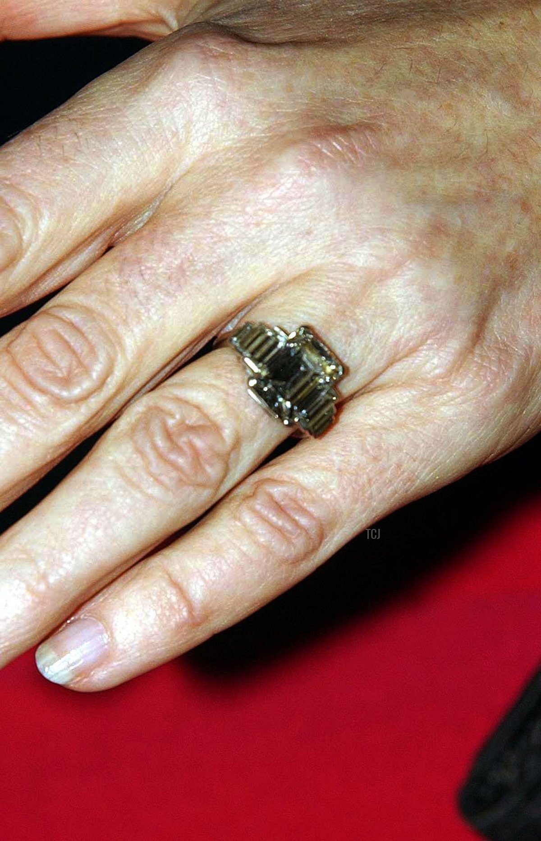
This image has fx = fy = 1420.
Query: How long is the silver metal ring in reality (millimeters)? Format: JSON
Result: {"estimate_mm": 20}
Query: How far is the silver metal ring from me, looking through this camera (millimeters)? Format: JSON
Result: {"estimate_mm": 213}
